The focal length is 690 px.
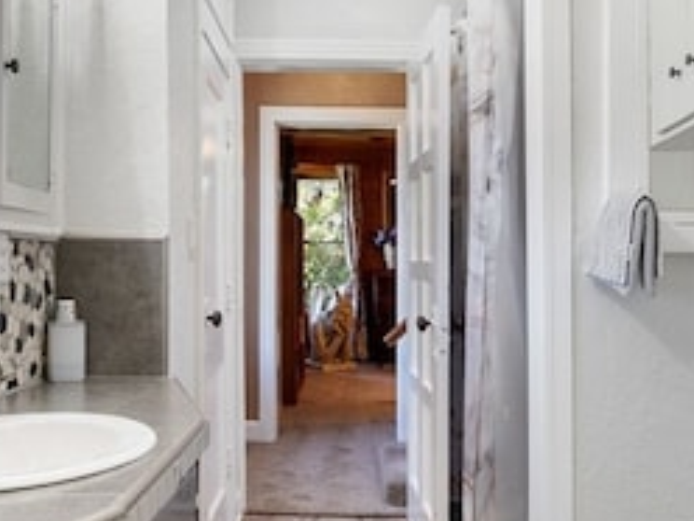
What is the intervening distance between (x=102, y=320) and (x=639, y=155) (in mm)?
1435

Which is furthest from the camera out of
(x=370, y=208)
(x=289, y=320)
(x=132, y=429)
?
(x=370, y=208)

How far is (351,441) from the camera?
173 inches

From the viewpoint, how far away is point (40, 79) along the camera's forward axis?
5.90 feet

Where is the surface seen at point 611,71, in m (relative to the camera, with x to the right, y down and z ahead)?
(0.60, -0.43, 1.59)

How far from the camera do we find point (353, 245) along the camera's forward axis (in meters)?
7.88

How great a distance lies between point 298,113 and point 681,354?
3.18 meters

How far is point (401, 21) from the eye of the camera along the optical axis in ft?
10.4

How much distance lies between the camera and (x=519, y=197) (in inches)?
79.3

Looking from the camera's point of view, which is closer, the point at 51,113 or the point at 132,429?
the point at 132,429

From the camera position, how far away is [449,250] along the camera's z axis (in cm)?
250

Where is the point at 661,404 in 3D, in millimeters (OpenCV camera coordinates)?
(719, 329, 1600)

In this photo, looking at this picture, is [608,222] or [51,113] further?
[51,113]

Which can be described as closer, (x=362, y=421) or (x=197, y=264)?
(x=197, y=264)

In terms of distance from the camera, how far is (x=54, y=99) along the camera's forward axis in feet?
6.04

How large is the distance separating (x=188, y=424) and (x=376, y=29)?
230 cm

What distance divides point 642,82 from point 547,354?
0.66 meters

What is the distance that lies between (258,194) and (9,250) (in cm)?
276

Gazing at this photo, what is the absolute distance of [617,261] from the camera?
58.0 inches

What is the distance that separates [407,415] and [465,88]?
1506 mm

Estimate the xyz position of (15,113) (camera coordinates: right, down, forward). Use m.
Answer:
(-0.81, -0.36, 1.68)

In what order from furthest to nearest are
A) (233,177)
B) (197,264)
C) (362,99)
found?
(362,99) > (233,177) > (197,264)

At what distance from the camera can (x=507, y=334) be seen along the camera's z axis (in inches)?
80.1
